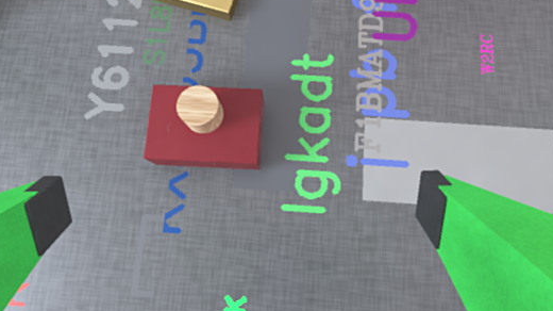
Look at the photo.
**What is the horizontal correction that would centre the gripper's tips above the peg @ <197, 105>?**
6.6 centimeters.

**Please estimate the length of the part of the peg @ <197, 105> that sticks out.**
1.7 centimeters.

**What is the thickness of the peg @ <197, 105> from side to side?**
2.2 centimeters.

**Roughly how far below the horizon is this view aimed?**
79 degrees.

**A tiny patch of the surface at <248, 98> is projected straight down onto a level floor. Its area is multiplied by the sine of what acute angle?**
90 degrees.

